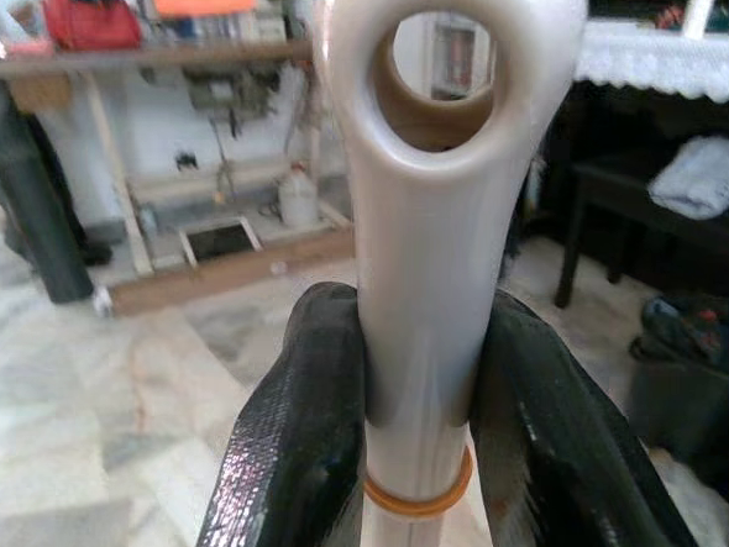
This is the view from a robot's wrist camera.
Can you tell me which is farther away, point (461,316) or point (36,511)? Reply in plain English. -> Of point (461,316) and point (36,511), the one with the larger depth is point (36,511).
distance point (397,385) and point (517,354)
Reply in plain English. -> From point (397,385) to point (517,354) it is 0.020 m.
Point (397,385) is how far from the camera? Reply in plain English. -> The distance from the camera to point (397,385) comes out to 0.081 m.
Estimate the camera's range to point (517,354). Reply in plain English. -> In this image, the depth of point (517,354) is roughly 0.073 m.
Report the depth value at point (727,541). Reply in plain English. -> From the lens, point (727,541) is about 0.838 m away.
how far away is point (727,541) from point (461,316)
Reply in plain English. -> A straight line from point (461,316) to point (727,541) would be 1.072 m long.
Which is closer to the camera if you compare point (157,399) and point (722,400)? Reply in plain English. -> For point (157,399) versus point (722,400), closer to the camera is point (722,400).
